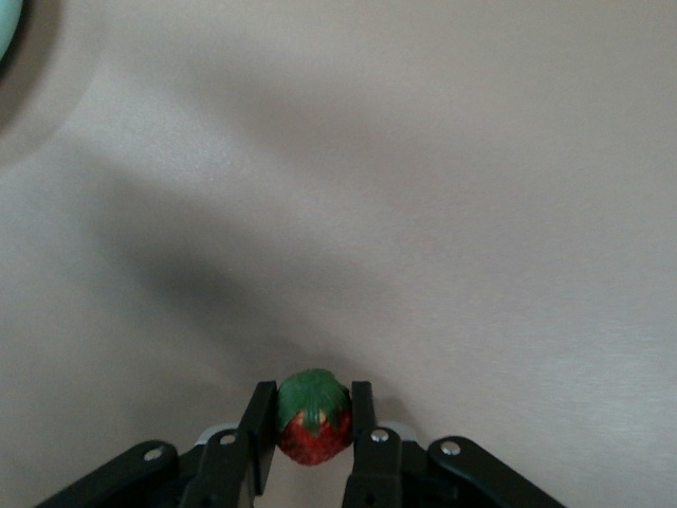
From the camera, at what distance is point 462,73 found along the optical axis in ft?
0.65

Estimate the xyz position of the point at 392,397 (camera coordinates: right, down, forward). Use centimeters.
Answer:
(2.2, 6.1, 17.7)

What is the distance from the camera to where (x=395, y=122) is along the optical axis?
0.20 meters

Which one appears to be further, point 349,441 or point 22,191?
point 22,191

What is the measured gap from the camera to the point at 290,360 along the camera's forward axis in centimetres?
18.8

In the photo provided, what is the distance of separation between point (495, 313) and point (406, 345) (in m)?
0.04

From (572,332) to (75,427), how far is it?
0.772 feet

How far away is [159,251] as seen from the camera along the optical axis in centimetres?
21.1

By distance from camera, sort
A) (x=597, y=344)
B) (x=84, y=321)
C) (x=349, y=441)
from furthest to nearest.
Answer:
1. (x=84, y=321)
2. (x=597, y=344)
3. (x=349, y=441)

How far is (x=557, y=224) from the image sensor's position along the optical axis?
6.99 inches

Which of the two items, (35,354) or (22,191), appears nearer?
(35,354)

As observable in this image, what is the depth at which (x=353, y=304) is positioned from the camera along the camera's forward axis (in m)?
0.19

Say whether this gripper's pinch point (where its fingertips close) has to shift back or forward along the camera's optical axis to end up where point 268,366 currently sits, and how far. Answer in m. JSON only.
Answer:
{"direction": "forward", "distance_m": 0.025}

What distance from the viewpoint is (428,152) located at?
7.64 inches

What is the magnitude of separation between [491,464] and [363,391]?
57mm

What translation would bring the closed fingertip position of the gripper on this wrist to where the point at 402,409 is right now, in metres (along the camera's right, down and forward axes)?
(0.037, 0.006, 0.011)

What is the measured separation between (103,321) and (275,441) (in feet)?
0.40

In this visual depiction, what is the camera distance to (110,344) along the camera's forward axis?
20.6 cm

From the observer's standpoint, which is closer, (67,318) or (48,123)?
(67,318)

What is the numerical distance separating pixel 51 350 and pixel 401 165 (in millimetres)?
202

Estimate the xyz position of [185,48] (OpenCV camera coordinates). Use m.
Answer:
(-0.089, -0.119, 0.232)

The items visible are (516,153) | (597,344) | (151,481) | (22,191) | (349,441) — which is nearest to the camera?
(151,481)

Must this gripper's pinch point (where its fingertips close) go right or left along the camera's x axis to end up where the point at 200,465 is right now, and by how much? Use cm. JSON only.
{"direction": "left", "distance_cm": 2.5}

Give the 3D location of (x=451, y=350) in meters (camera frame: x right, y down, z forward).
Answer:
(0.047, 0.041, 0.176)

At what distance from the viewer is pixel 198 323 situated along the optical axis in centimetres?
19.9

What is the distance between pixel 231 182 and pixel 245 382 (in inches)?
3.92

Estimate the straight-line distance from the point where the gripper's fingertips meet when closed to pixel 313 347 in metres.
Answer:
0.03
